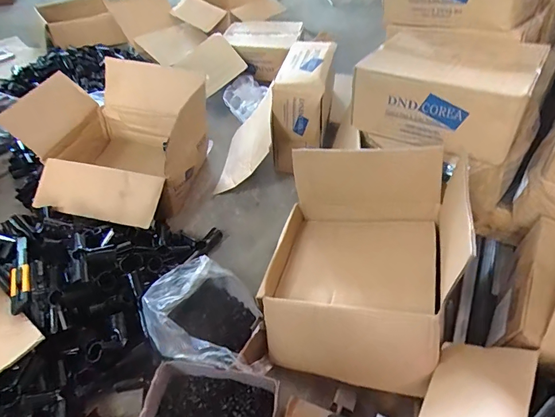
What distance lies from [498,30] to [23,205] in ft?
4.152

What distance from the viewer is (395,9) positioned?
968 millimetres

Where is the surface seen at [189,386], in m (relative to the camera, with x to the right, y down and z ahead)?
(-0.156, 0.314, 0.696)

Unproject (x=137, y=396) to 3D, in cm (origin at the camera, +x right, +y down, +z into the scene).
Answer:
(-25.7, 34.4, 72.0)

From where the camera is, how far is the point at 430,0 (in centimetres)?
91.1

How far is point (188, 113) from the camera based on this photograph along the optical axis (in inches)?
37.89

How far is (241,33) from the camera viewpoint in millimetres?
1621

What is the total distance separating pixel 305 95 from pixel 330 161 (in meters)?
0.273

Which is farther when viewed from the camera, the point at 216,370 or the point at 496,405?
the point at 216,370

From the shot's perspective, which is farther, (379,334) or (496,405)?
(379,334)

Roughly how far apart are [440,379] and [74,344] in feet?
2.117

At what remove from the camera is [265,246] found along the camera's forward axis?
100.5 cm

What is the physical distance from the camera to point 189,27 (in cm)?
171.6

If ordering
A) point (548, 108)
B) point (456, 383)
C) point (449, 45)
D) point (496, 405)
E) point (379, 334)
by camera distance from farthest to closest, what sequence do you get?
1. point (548, 108)
2. point (449, 45)
3. point (379, 334)
4. point (456, 383)
5. point (496, 405)

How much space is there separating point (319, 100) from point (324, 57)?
178mm

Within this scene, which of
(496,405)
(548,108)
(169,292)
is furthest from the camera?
(548,108)

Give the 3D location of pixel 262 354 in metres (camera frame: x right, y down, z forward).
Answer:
(-0.029, 0.279, 0.752)

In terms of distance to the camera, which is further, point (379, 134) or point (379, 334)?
point (379, 134)

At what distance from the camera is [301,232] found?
880 mm

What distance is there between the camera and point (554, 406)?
1.661 ft

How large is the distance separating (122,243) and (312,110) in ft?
1.859

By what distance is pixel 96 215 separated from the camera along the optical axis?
995 mm

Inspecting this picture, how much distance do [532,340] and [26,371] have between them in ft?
2.688
